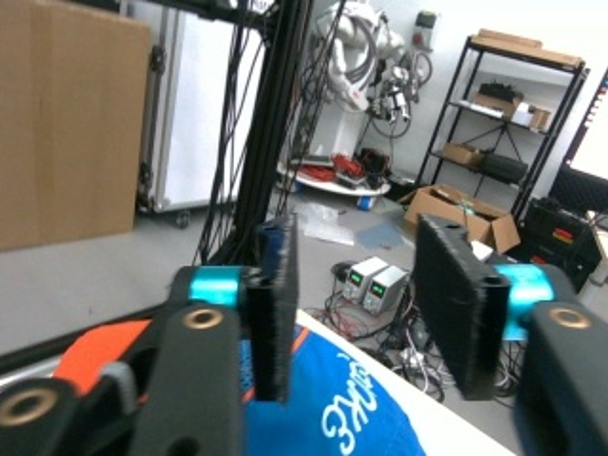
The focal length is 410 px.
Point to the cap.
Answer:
(331, 407)

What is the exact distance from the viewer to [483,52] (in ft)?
9.527

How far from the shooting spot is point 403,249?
8.226ft

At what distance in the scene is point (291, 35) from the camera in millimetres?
1156

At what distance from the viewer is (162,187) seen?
6.061ft

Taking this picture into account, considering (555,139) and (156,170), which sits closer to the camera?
(156,170)

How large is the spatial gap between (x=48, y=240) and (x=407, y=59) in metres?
2.653

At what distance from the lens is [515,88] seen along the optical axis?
2864 millimetres

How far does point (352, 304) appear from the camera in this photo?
1.801m

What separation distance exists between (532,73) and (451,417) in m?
2.992

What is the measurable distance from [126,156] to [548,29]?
273.8 cm

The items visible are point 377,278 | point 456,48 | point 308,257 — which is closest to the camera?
point 377,278

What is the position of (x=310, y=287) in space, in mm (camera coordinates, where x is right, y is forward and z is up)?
(31, 1884, -273)

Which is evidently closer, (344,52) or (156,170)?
(156,170)

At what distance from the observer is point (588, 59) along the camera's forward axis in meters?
2.566

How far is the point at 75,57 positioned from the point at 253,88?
2.106 ft

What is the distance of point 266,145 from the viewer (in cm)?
130.4

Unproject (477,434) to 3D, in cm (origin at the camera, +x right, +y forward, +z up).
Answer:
(20.0, 46.8, -23.8)
